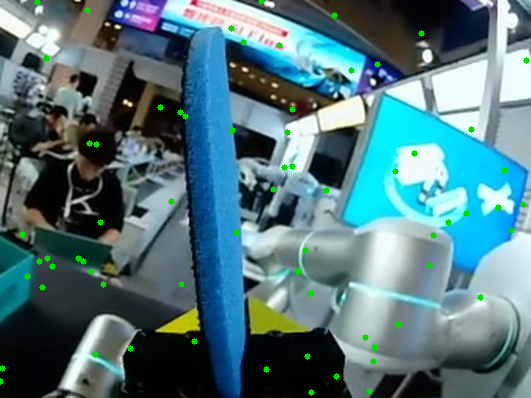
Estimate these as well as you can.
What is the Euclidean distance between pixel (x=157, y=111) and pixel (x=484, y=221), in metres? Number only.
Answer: 6.10
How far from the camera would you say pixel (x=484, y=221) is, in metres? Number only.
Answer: 1.47
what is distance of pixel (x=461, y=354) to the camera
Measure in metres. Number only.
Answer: 0.34
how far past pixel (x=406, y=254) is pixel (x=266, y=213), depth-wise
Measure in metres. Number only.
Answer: 3.02
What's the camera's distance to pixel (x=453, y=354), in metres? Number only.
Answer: 0.34
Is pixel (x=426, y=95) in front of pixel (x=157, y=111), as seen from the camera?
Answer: yes
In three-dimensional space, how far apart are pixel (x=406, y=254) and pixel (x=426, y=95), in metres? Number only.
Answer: 4.25
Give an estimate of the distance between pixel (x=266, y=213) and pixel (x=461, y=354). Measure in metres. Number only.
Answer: 3.01
